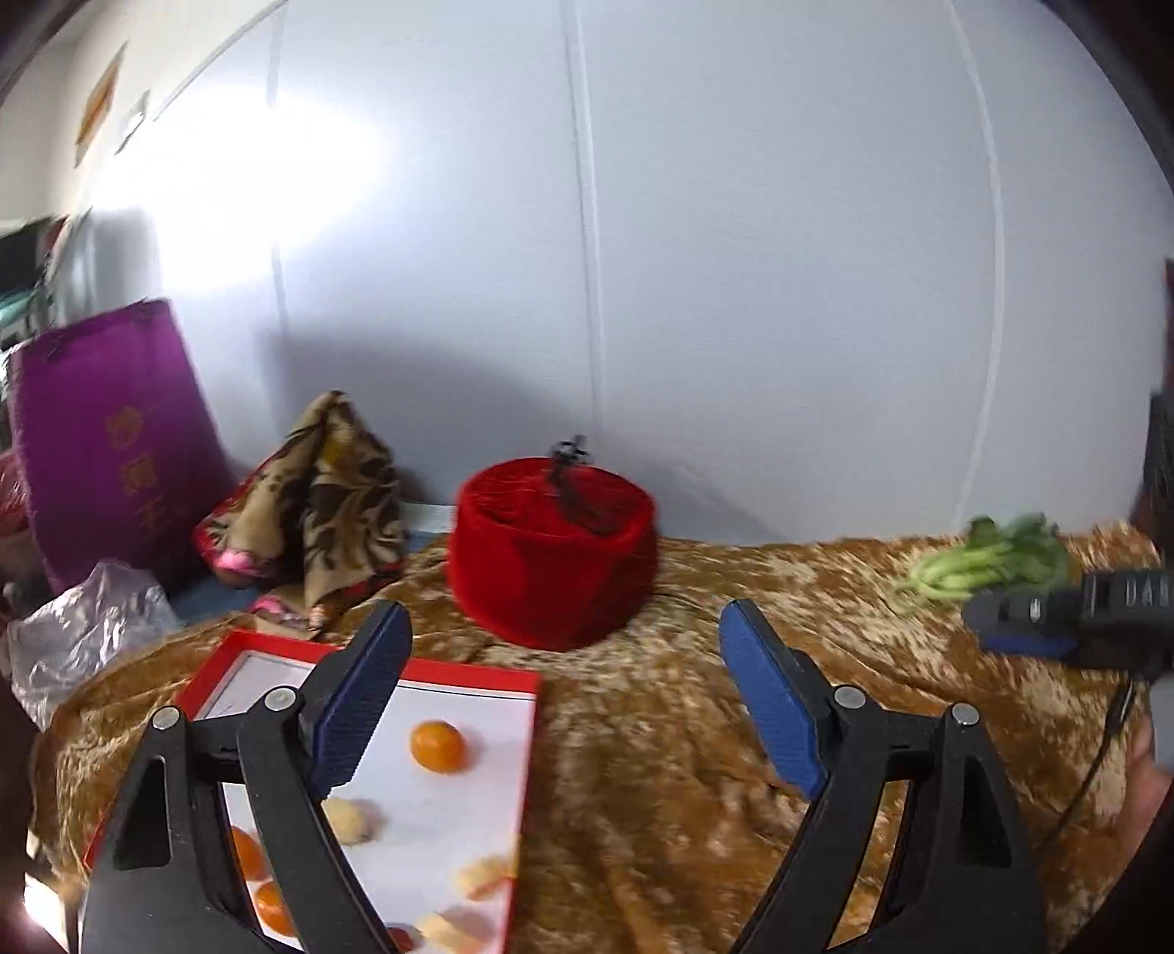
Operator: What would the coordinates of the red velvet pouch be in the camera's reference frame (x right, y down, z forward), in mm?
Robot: (-8, 43, 302)
